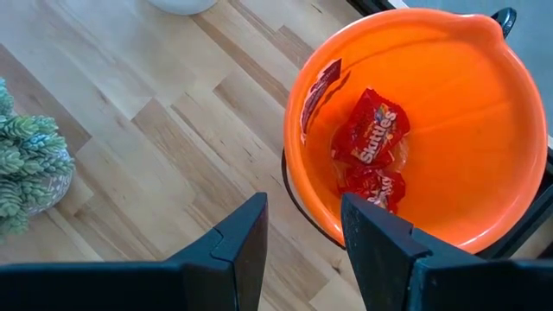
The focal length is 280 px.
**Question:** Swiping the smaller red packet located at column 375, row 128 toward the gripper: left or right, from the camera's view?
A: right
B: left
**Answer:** B

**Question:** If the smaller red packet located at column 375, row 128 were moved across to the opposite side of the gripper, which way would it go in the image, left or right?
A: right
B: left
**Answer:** B

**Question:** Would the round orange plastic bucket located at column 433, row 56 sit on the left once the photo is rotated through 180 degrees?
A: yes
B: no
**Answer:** A

